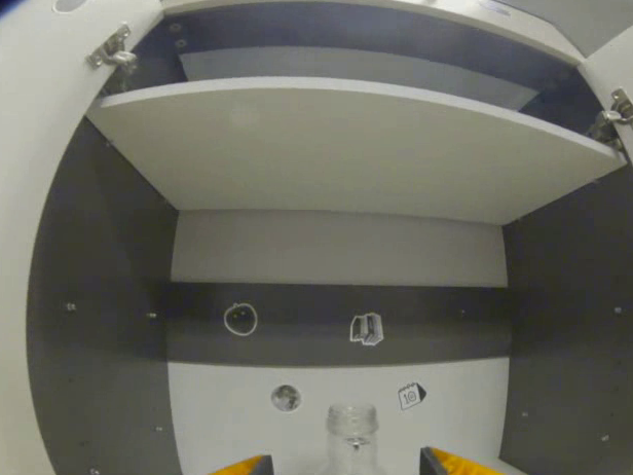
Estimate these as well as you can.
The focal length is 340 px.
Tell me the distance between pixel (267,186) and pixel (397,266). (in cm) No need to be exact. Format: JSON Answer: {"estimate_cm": 21}
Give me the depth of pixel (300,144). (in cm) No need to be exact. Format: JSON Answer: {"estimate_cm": 30}
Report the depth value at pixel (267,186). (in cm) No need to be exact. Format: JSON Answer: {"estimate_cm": 38}
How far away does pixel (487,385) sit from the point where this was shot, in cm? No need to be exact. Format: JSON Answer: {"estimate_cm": 39}
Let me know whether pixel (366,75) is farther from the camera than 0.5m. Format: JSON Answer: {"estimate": false}
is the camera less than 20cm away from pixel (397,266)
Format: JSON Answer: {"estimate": false}
